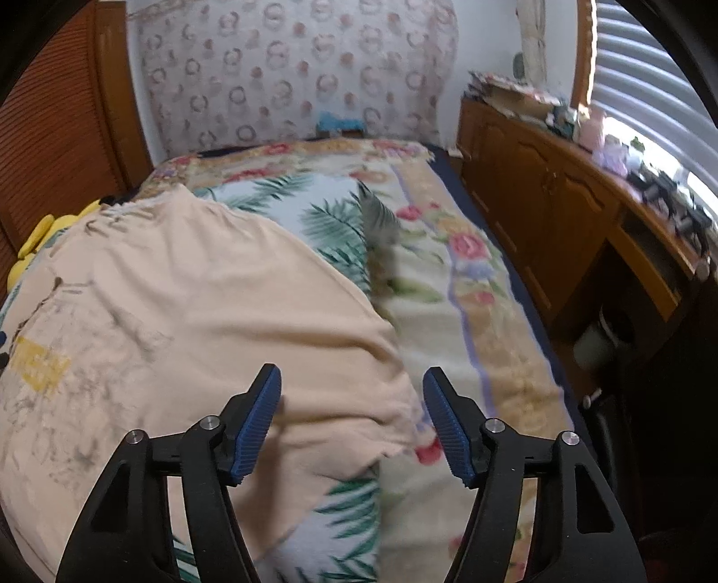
which one closer to camera, the wooden dresser seen at (x=560, y=215) or the surface at (x=364, y=245)?
The surface at (x=364, y=245)
Along the viewing direction, how far away is the surface at (x=528, y=265)? Give it in centimetres.
112.9 cm
With the surface at (x=521, y=337) as zero, what's the depth of the surface at (x=560, y=304)? Give it in centimetres.
44.2 cm
